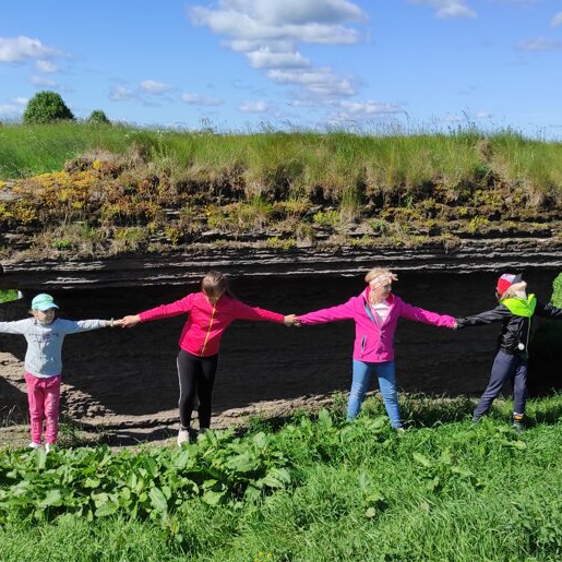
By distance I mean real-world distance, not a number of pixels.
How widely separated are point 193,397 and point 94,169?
2855mm

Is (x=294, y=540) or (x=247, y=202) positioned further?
(x=247, y=202)

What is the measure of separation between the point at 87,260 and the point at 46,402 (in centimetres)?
148

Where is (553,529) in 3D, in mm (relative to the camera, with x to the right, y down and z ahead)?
(1879, 1713, 4341)

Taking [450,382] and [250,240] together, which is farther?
[450,382]

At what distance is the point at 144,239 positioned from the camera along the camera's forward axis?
666 centimetres

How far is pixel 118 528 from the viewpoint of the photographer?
4444mm

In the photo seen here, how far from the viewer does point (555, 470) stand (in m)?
5.21

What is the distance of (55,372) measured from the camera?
6.43 m

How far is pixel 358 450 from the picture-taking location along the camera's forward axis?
5535mm

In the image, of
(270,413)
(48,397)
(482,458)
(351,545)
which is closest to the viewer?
(351,545)

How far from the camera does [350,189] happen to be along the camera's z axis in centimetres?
754

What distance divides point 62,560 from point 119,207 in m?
3.78

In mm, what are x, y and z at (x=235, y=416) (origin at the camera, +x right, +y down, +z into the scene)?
(-543, 1606, 7557)

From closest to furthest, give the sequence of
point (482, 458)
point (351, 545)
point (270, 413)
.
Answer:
1. point (351, 545)
2. point (482, 458)
3. point (270, 413)

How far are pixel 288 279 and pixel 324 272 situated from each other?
1.72ft

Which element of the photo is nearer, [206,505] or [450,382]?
[206,505]

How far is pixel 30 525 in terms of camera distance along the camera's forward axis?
4.53 metres

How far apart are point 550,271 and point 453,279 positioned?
4.50ft

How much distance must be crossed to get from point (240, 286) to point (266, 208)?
96 cm

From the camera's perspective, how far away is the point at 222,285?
6418 millimetres

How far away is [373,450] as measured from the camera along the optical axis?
5.59 m

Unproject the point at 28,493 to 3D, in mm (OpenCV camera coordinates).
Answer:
(-1859, 1569, 4745)
